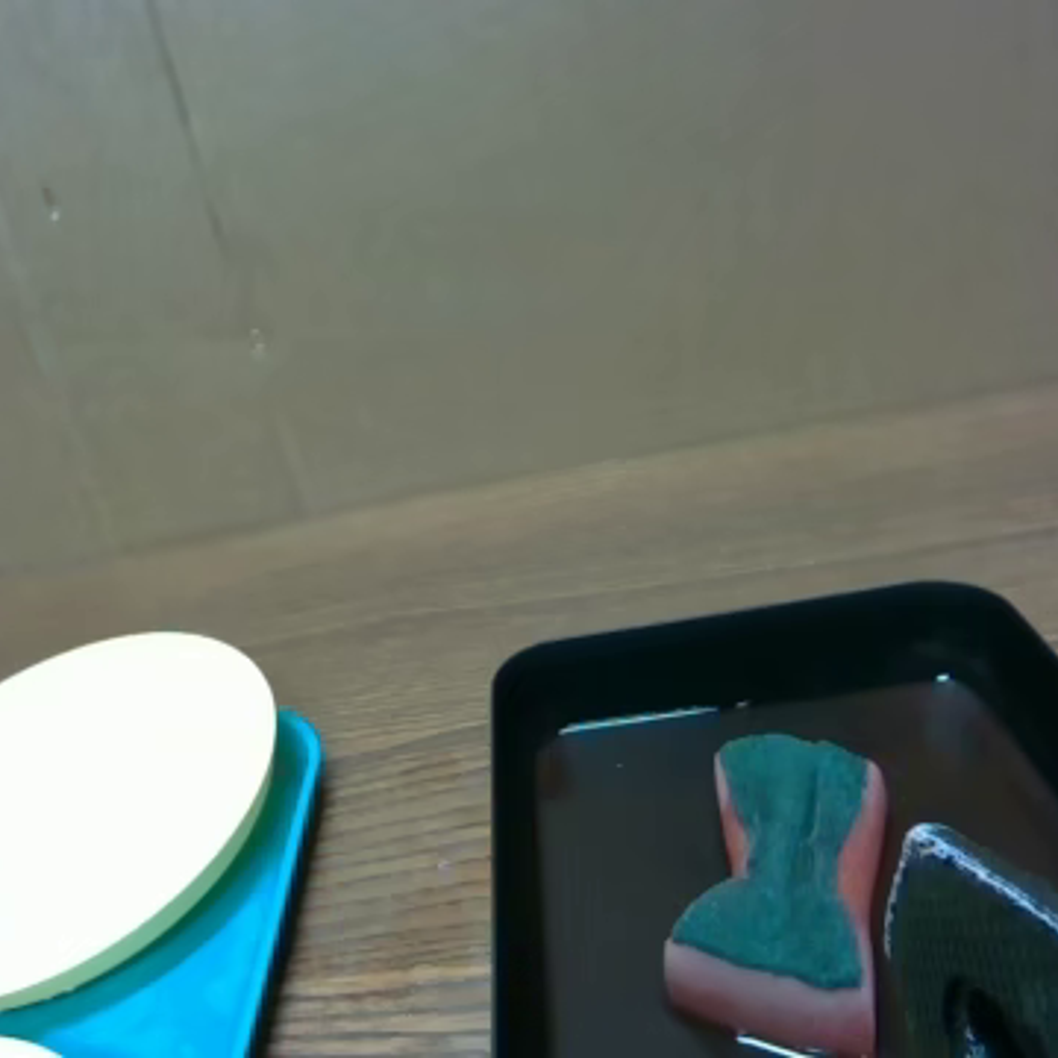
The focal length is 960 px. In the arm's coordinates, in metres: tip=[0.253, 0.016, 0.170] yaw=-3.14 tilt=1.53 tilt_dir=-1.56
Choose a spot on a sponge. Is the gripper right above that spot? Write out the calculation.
Sponge: at (768, 944)
Where the gripper would land: below the picture
Gap right in the picture ~ 0.056 m
Gap up in the picture ~ 0.104 m
Picture right, in the arm's axes = (cos(yaw), sin(yaw)) = (cos(-3.14), sin(-3.14)) = (-1.000, -0.002)
Picture up, in the arm's axes = (-sin(yaw), cos(yaw)) = (0.002, -1.000)
Move = gap right * picture right + gap up * picture up = 0.056 * (-1.000, -0.002) + 0.104 * (0.002, -1.000) = (-0.056, -0.104) m
Target = tip + move = (0.253, 0.016) + (-0.056, -0.104) = (0.197, -0.088) m
Distance to move = sqrt((-0.056)**2 + (-0.104)**2) = 0.118 m
Lined up (within 0.02 m)? 0.118 >= 0.02, so no
